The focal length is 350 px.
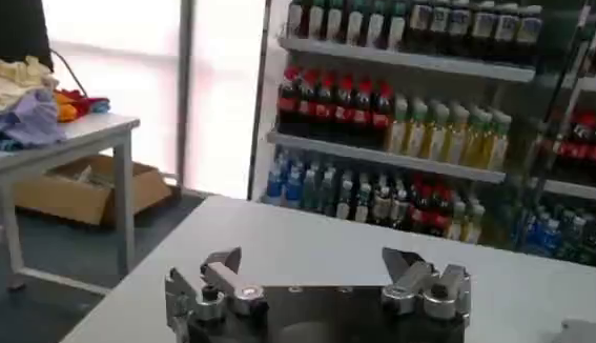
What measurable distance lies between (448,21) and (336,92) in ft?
1.457

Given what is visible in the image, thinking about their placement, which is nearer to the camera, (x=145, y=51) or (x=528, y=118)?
(x=528, y=118)

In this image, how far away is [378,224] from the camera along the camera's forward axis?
4.525ft

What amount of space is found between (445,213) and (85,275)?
61.05 inches

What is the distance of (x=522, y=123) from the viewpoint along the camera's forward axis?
1.202 m

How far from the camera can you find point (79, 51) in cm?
207.6

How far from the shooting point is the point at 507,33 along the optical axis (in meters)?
1.170

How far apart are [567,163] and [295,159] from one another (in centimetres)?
102.4

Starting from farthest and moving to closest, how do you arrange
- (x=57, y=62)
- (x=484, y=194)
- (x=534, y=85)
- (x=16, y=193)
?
(x=57, y=62) → (x=16, y=193) → (x=484, y=194) → (x=534, y=85)

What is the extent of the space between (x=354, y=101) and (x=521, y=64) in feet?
1.918

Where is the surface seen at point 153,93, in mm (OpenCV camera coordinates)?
(-875, -475, 2085)

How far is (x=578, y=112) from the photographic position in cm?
128.4

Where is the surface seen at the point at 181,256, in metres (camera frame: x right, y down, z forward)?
(-0.146, 0.106, 0.432)

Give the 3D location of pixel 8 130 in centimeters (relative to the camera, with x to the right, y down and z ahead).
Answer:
(-59.3, -8.3, 69.6)

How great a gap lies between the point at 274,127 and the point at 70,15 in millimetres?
1598

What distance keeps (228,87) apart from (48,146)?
4.390 feet

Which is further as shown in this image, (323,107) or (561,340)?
(323,107)

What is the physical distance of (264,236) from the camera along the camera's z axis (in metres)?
0.502

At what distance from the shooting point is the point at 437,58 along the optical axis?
1.183m

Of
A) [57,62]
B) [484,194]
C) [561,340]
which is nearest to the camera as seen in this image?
[561,340]

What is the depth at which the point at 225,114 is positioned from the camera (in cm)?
205.2

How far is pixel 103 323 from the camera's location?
317 mm

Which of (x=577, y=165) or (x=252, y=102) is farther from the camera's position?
(x=252, y=102)
